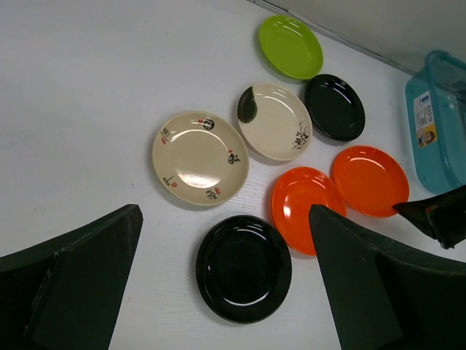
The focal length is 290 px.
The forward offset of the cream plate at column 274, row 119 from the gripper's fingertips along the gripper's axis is 33 cm.
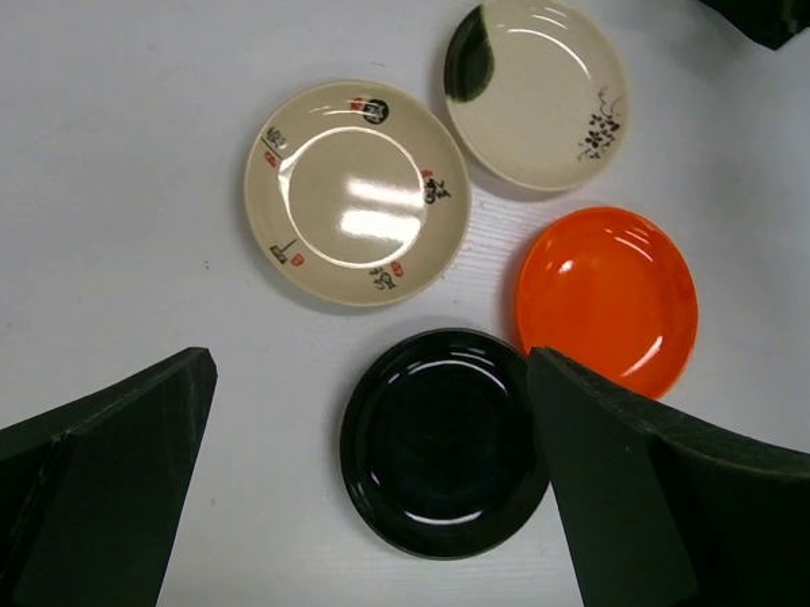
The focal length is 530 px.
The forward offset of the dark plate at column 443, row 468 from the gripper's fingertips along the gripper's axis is 5 cm.
